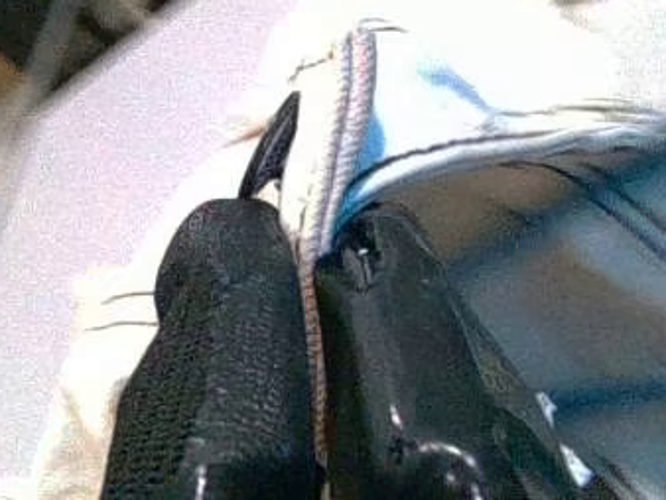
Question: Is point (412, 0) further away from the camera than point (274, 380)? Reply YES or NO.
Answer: YES

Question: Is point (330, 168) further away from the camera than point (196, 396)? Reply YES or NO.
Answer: YES

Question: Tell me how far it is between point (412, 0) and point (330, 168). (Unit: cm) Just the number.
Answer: 42.2

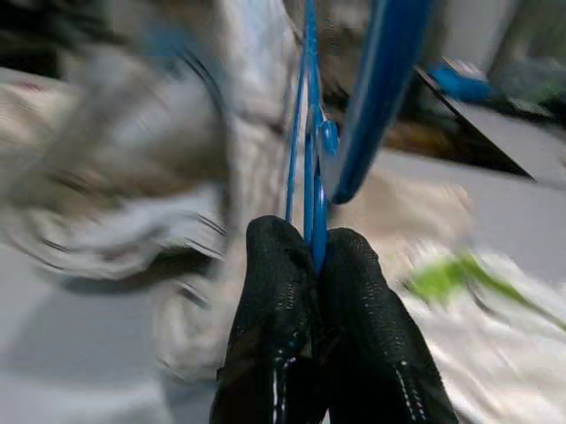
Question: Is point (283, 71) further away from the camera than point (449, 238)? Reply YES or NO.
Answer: NO

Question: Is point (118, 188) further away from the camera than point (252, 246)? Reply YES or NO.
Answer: YES

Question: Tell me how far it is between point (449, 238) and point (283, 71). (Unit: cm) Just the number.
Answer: 28.7

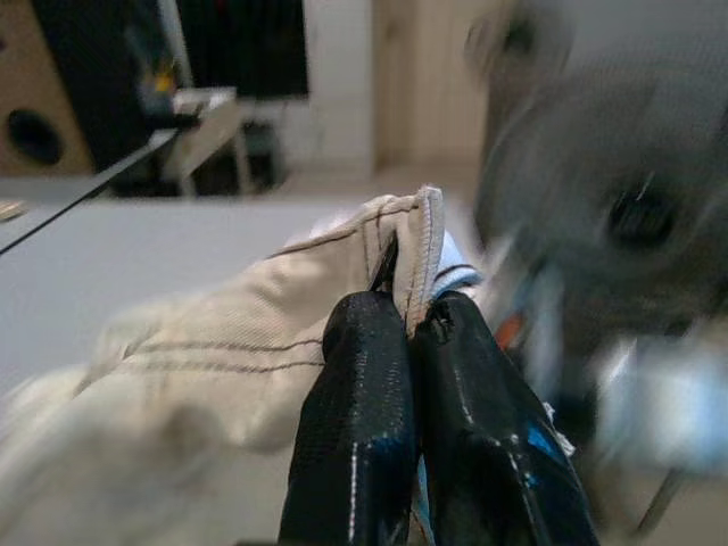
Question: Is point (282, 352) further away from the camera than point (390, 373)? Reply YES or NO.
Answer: YES

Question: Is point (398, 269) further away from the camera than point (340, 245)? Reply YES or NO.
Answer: NO

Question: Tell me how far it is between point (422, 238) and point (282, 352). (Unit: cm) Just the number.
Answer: 4.8

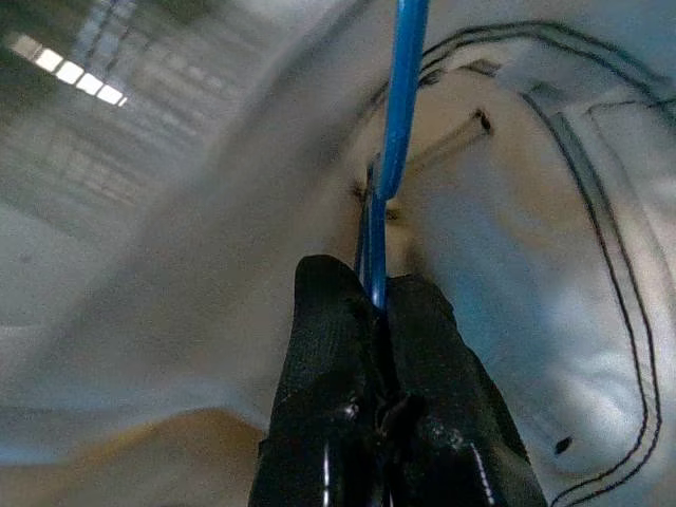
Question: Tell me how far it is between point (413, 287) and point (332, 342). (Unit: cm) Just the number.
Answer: 2.3

